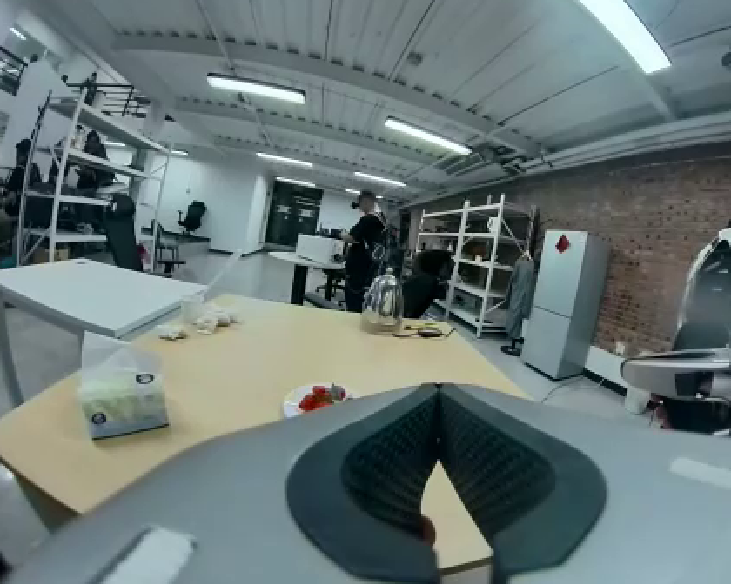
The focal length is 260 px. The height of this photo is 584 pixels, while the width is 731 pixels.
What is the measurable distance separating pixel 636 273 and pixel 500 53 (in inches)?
96.66

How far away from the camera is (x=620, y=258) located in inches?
71.94

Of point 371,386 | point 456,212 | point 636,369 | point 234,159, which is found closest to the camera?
point 636,369

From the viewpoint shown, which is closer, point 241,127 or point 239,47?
point 239,47

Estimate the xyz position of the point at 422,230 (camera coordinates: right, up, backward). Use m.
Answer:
(1.081, 1.212, -4.940)

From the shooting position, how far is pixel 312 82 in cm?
260.9

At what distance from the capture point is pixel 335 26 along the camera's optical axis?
1.648 meters

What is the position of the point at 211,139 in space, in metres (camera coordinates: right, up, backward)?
(-3.297, 2.937, -4.705)

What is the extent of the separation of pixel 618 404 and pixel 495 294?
200.2 cm

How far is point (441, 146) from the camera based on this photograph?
12.312 feet

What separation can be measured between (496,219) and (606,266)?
1.522m

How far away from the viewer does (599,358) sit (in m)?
2.008

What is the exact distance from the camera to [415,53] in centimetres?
178.3

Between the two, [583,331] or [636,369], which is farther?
[583,331]

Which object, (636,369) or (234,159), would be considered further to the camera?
(234,159)

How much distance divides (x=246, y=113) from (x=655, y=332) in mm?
6040

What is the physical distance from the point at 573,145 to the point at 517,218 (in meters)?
1.302

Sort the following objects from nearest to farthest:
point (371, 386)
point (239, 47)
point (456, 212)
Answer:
point (371, 386) → point (239, 47) → point (456, 212)

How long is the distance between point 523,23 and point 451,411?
2.393 m

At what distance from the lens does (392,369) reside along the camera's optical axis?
686 mm

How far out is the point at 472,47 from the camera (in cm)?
150.0

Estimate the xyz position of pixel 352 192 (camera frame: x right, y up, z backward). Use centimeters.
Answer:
(-30.4, 192.3, -492.0)

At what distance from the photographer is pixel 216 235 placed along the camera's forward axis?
5.712 m
